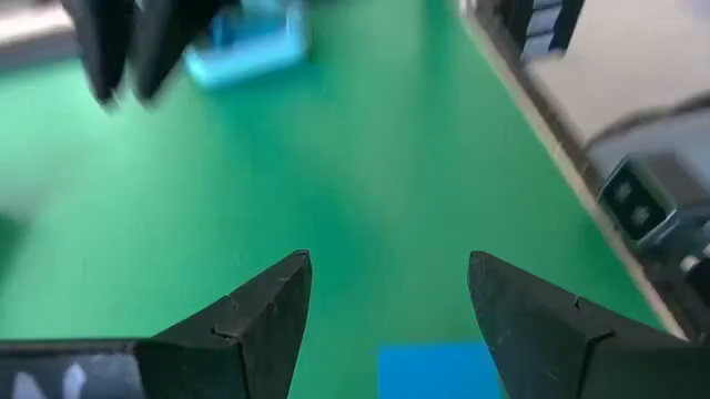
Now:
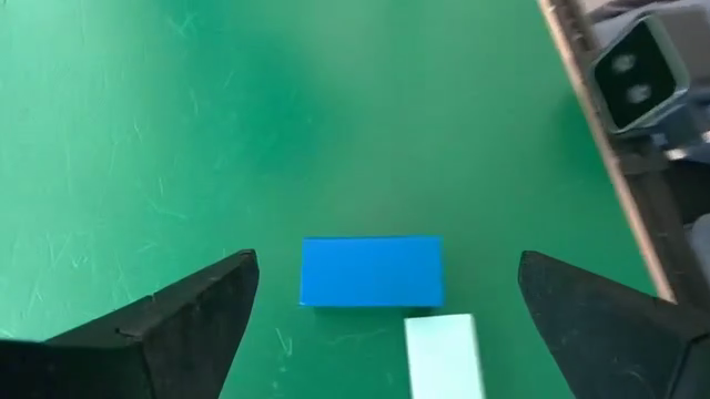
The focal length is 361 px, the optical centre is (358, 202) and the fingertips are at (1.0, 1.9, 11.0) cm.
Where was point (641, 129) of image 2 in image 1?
[653, 242]
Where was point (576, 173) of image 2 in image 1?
[605, 280]
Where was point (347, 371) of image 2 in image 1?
out of view
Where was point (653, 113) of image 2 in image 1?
[655, 232]
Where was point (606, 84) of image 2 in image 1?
[615, 207]
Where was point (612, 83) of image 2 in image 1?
[619, 206]
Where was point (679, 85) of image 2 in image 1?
[668, 211]
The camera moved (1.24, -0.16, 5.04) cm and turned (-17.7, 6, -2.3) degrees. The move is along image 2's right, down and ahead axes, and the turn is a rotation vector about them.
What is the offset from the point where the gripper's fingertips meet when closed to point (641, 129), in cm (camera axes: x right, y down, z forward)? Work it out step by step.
Same point in image 1: (653, 242)
Lens distortion: small
Corrected for the turn = (653, 242) rotated by (17.7, -6, 2.3) degrees = (597, 141)
Disparity in x = 597 − 641 = -44 px
Pixels from centre = 597 − 358 = 239 px
Depth = (focal length × move right − pixels from centre × move ahead) / disparity = (361 × 1.24 − 239 × 5.04) / (-44) = (447.64 − 1204.56) / (-44) = -756.92 / (-44) = 17.2 cm
Right of the camera ≈ 13.8 cm
Down from the camera ≈ -3.5 cm
From the fingertips = (right, down, depth) − fingertips = (13.8, -3.5, 17.2) − (1.0, 1.9, 11.0) = (12.8, -5.4, 6.2) cm
Is that point where the fingertips would close? no
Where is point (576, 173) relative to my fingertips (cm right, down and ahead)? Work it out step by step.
Same point in image 1: (605, 280)
Lens distortion: small
Corrected for the turn = (605, 280) rotated by (17.7, -6, 2.3) degrees = (548, 174)
Disparity in x = 548 − 576 = -28 px
Pixels from centre = 548 − 358 = 190 px
Depth = (focal length × move right − pixels from centre × move ahead) / disparity = (361 × 1.24 − 190 × 5.04) / (-28) = (447.64 − 957.6) / (-28) = -509.96 / (-28) = 18.2 cm
Right of the camera = (x − centre x) × depth / focal length = (576 − 358) × 18.2 / 361 = 11.0 cm
Down from the camera = (y − centre y) × depth / focal length = (173 − 202) × 18.2 / 361 = -1.5 cm
From the fingertips = (right, down, depth) − fingertips = (11.0, -1.5, 18.2) − (1.0, 1.9, 11.0) = (10.0, -3.4, 7.2) cm
Is that point where the fingertips would close? no
